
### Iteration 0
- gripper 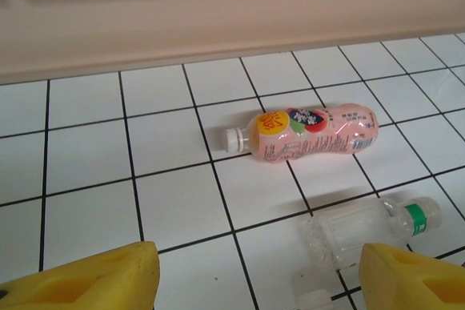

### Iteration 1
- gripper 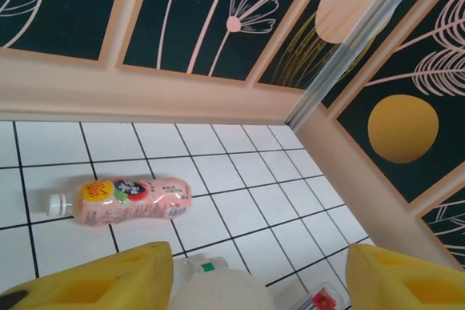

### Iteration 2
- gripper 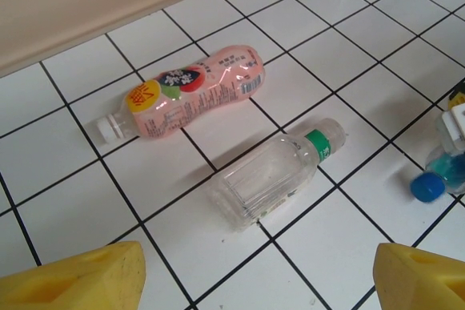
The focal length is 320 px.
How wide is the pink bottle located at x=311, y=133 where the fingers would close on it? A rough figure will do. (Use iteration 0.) around 6 centimeters
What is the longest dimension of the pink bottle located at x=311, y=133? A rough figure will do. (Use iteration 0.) around 21 centimeters
